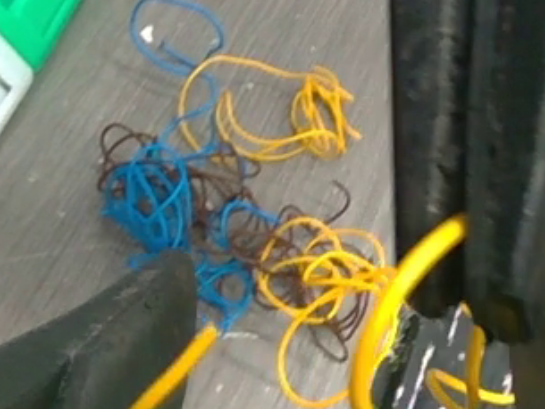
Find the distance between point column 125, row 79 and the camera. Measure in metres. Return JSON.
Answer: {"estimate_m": 0.42}
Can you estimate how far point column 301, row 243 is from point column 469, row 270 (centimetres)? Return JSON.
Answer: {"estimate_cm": 34}
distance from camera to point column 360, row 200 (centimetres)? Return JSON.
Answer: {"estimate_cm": 43}
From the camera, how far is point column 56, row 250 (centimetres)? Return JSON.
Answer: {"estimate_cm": 38}
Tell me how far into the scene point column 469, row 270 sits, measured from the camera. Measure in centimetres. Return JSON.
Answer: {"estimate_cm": 7}
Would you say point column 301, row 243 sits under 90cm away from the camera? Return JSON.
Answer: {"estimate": true}
